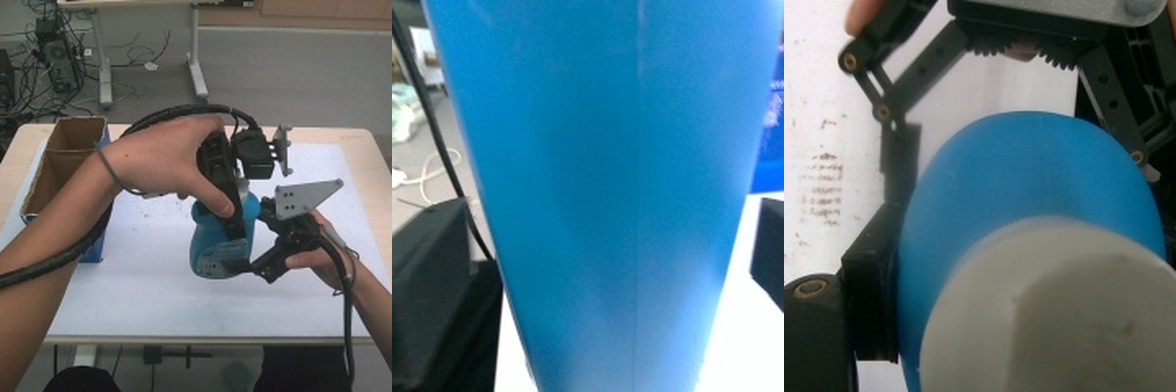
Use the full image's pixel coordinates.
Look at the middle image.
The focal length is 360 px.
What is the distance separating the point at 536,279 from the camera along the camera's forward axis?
65 mm

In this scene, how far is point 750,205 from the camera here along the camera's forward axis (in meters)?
0.399

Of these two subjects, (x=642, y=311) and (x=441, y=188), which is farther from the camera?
(x=441, y=188)

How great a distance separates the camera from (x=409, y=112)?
2398 millimetres

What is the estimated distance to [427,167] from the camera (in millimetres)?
1909

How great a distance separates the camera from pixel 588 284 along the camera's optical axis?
0.066 meters

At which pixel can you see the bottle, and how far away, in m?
(608, 182), 0.054 m

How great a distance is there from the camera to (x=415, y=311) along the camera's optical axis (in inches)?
3.18

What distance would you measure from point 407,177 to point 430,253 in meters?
1.967

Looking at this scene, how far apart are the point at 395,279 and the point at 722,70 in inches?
2.88

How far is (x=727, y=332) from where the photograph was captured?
0.912ft

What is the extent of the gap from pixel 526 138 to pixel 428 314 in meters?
0.062

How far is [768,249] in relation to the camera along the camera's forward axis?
0.115 m

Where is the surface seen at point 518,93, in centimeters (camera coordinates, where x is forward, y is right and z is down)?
(4.5, -0.9, -1.3)

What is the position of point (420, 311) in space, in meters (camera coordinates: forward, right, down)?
(0.083, -0.040, 0.027)

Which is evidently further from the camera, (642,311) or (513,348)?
(513,348)

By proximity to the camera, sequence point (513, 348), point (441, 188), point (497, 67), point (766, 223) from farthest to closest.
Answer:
1. point (441, 188)
2. point (513, 348)
3. point (766, 223)
4. point (497, 67)

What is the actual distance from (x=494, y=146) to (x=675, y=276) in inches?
1.66
